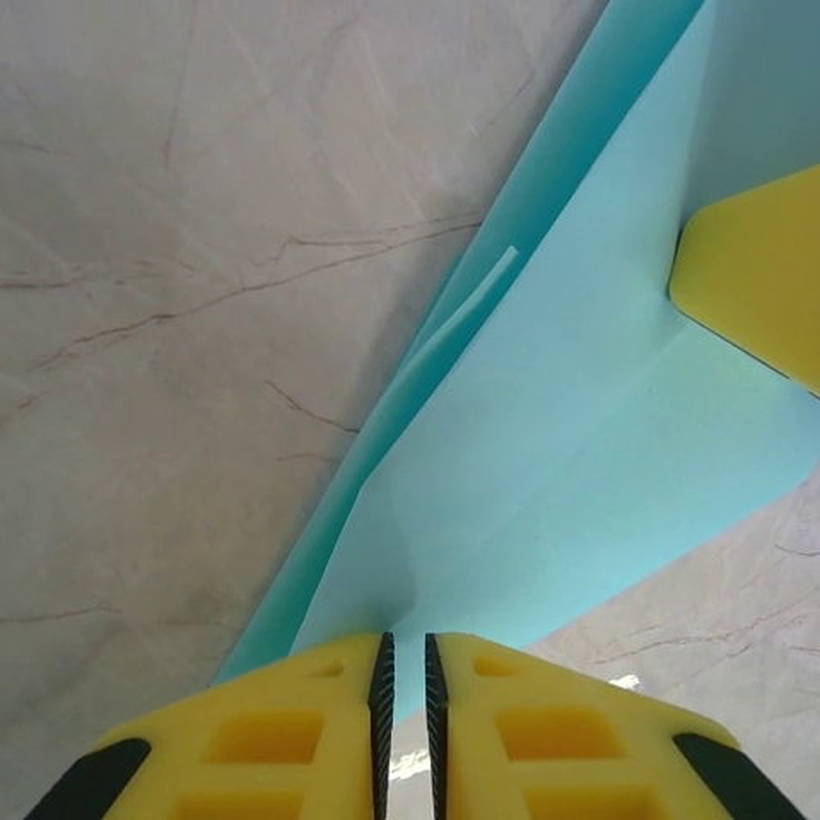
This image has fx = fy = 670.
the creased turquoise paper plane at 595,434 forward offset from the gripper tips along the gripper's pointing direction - 0.027 m.
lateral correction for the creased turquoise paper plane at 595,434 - Right.
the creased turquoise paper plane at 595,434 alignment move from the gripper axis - 0.030 m right, then 0.022 m up.
